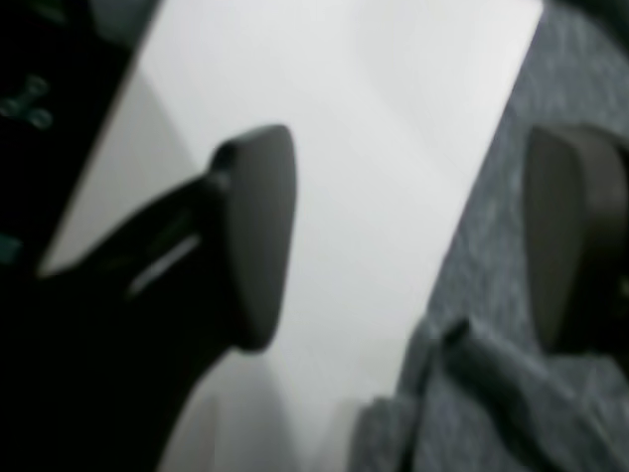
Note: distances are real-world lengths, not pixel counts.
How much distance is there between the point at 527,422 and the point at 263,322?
0.521ft

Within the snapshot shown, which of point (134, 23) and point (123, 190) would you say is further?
point (134, 23)

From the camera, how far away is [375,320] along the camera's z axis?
0.230 metres

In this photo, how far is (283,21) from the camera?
253mm

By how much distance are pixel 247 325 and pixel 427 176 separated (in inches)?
6.15

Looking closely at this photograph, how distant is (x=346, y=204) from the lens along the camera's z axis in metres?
0.238

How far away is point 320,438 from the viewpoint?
0.748ft

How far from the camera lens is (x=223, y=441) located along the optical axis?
9.23 inches

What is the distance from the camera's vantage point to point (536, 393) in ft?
0.693

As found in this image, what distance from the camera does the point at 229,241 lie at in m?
0.086

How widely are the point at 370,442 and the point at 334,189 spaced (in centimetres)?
10.6

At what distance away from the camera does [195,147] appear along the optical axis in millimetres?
252

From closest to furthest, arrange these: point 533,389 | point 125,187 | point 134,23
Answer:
1. point 533,389
2. point 125,187
3. point 134,23

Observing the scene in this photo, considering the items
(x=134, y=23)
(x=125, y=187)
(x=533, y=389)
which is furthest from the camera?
(x=134, y=23)

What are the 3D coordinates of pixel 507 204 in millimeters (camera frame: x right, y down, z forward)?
(84, -14, 227)

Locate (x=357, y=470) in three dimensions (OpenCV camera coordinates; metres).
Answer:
(0.018, 0.094, 0.224)

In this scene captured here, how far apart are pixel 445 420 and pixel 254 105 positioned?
0.159m

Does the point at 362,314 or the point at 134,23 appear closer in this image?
the point at 362,314

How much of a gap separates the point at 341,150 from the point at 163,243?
170 mm

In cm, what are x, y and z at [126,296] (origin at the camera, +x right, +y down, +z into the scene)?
(-2.2, 0.7, 7.1)

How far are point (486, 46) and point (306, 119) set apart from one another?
0.090 m

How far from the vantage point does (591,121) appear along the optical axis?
22.5 centimetres

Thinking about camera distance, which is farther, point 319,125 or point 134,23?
point 134,23
